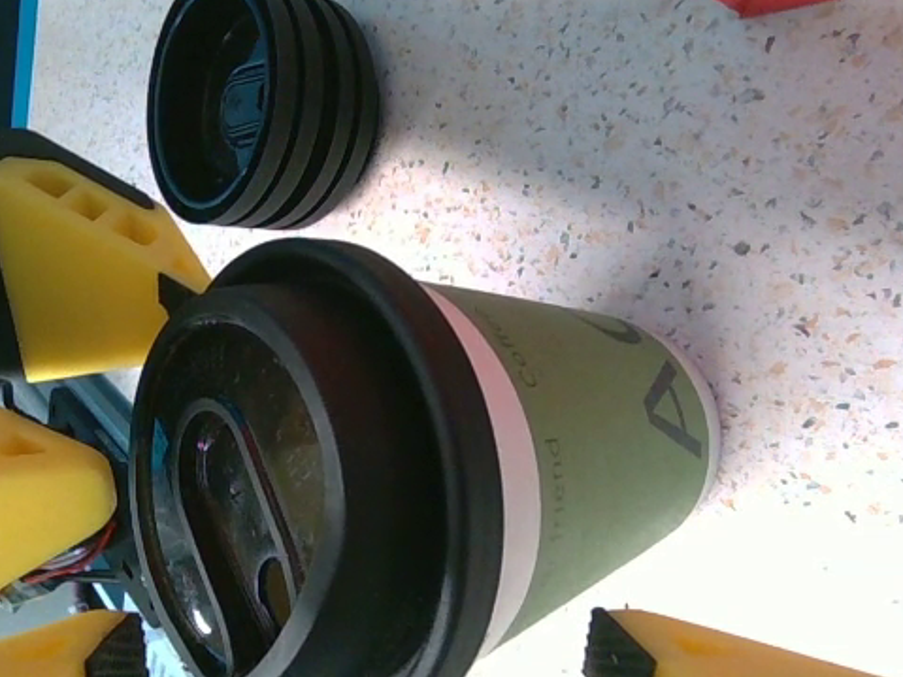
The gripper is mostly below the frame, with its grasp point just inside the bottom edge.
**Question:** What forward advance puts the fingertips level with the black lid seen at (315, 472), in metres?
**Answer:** That'd be 0.018m.

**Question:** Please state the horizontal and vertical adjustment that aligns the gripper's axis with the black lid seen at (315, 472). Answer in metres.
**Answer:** 0.007m to the left and 0.014m up in the tool frame.

